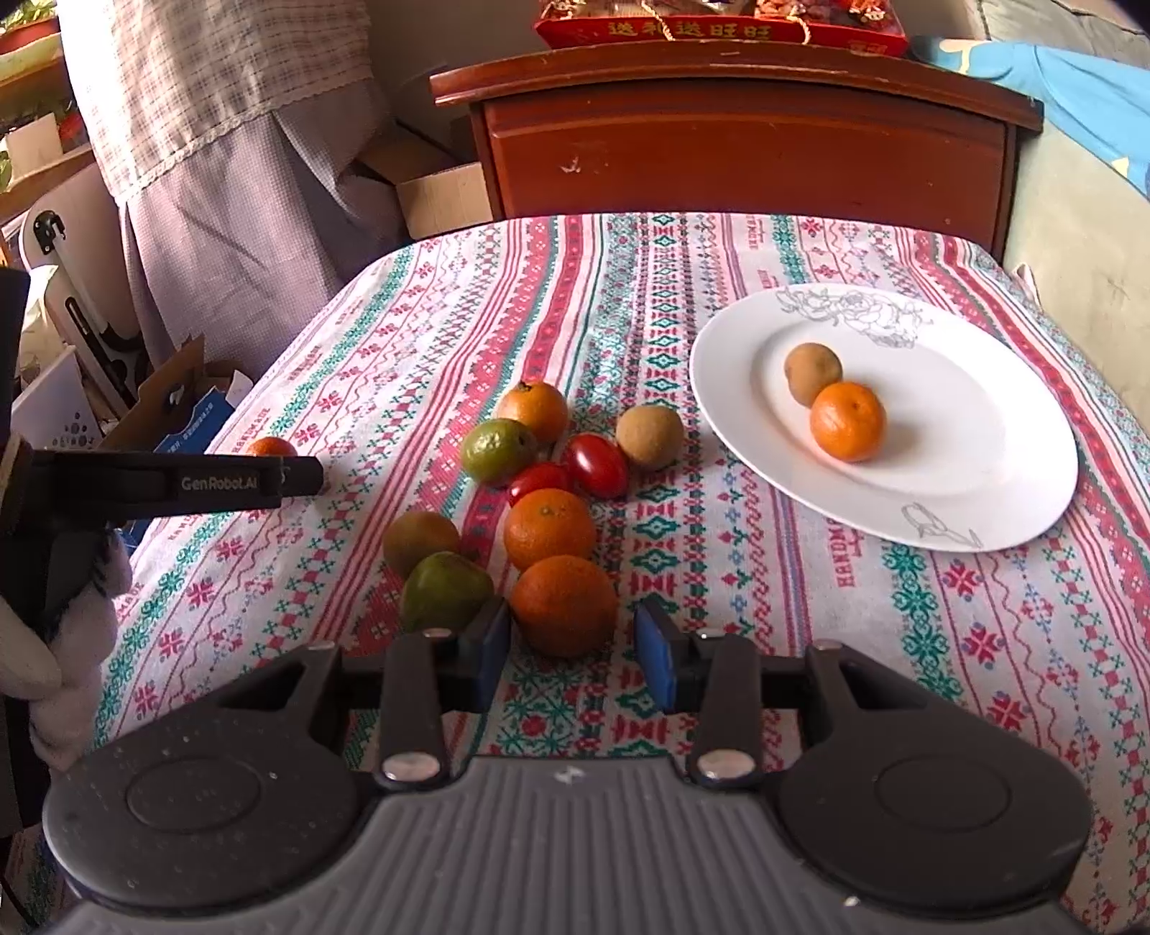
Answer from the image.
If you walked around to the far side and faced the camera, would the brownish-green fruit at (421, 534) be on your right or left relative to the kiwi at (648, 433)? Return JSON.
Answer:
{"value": "right"}
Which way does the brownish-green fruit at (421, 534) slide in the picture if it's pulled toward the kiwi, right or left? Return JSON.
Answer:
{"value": "right"}
